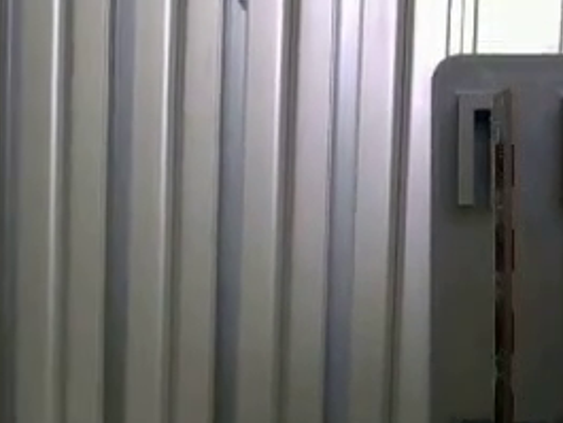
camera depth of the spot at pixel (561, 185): 27.1 centimetres
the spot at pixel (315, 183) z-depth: 29.5 centimetres
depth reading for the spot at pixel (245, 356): 30.5 centimetres
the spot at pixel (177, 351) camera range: 31.0 centimetres
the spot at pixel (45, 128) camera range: 31.3 centimetres
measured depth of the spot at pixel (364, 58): 28.8 centimetres
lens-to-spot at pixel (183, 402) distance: 31.1 centimetres
